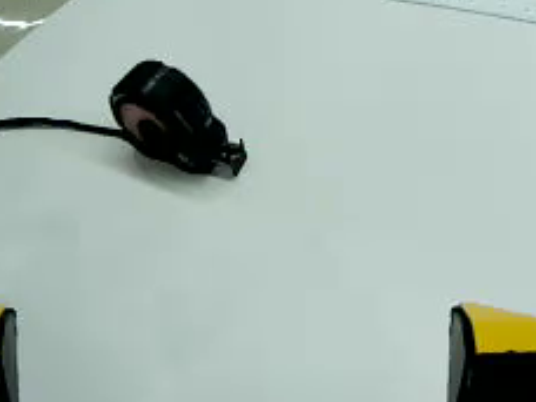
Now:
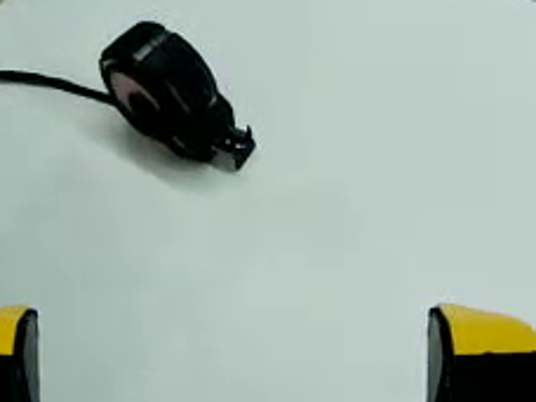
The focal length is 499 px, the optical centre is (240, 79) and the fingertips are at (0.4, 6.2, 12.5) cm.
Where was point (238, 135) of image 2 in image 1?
[232, 147]
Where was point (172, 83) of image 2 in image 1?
[176, 108]
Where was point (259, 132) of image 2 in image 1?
[250, 146]
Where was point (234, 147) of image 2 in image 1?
[230, 158]
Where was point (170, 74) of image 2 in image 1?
[173, 100]
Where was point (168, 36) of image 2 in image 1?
[167, 70]
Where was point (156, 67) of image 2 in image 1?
[161, 95]
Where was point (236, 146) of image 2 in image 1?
[231, 158]
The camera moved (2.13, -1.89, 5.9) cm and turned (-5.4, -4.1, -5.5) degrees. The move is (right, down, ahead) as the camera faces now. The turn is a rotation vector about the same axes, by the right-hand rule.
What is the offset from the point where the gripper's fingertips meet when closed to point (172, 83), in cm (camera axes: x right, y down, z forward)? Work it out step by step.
Match in image 1: (176, 108)
Lens distortion: small
Corrected for the turn = (176, 108) rotated by (5.4, 4.1, 5.5) degrees = (212, 56)
Parallax in x = 212 − 172 = 40 px
Pixels from centre = 212 − 240 = -28 px
Depth = (focal length × move right − pixels from centre × move ahead) ÷ parallax = (499 × 2.13 − (-28) × 5.9) ÷ 40 = (1062.87 − (-165.2)) ÷ 40 = 1228.07 ÷ 40 = 30.7 cm
Right of the camera = (x − centre x) × depth ÷ focal length = (172 − 240) × 30.7 ÷ 499 = -4.2 cm
Down from the camera = (y − centre y) × depth ÷ focal length = (83 − 79) × 30.7 ÷ 499 = 0.2 cm
From the fingertips = (right, down, depth) − fingertips = (-4.2, 0.2, 30.7) − (0.4, 6.2, 12.5) = (-4.6, -6.0, 18.2) cm
Would closing now pinch that exact spot? no
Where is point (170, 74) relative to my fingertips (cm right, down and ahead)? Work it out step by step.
Match in image 1: (173, 100)
Lens distortion: small
Corrected for the turn = (173, 100) rotated by (5.4, 4.1, 5.5) degrees = (210, 48)
Parallax in x = 210 − 170 = 40 px
Pixels from centre = 210 − 240 = -30 px
Depth = (focal length × move right − pixels from centre × move ahead) ÷ parallax = (499 × 2.13 − (-30) × 5.9) ÷ 40 = (1062.87 − (-177)) ÷ 40 = 1239.87 ÷ 40 = 31.0 cm
Right of the camera = (x − centre x) × depth ÷ focal length = (170 − 240) × 31.0 ÷ 499 = -4.3 cm
Down from the camera = (y − centre y) × depth ÷ focal length = (74 − 79) × 31.0 ÷ 499 = -0.3 cm
From the fingertips = (right, down, depth) − fingertips = (-4.3, -0.3, 31.0) − (0.4, 6.2, 12.5) = (-4.7, -6.5, 18.5) cm
Would closing now pinch that exact spot? no
